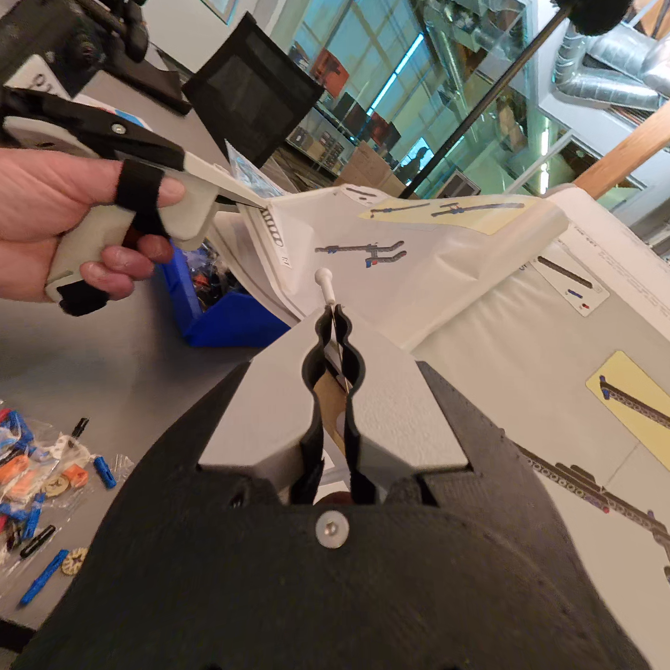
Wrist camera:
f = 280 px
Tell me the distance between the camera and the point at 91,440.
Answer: 21.4 cm
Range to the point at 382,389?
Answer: 8.4 cm
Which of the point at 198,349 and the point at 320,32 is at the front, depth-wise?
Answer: the point at 198,349
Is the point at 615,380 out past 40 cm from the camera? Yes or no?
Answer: no
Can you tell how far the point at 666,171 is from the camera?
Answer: 260.0 cm
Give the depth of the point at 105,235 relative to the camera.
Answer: 19.1 cm
